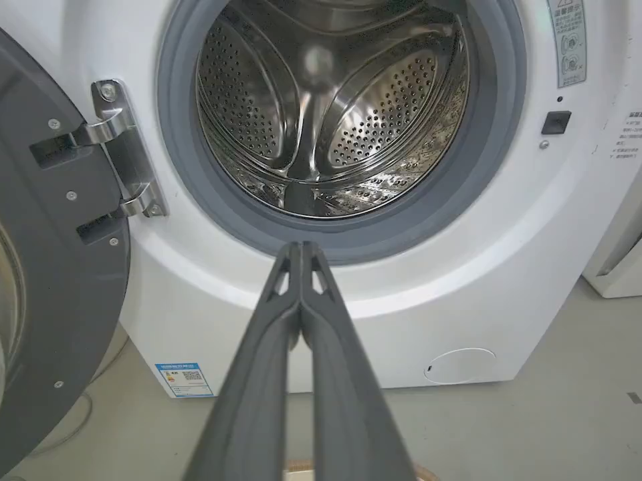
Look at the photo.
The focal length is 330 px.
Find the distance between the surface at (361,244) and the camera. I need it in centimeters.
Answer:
40.7
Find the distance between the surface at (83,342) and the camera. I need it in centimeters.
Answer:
31.2
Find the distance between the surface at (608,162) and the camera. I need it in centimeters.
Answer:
32.4
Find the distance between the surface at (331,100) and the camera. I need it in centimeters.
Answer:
66.7
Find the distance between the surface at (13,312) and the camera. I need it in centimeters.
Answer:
24.6
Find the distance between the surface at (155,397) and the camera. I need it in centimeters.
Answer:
61.2
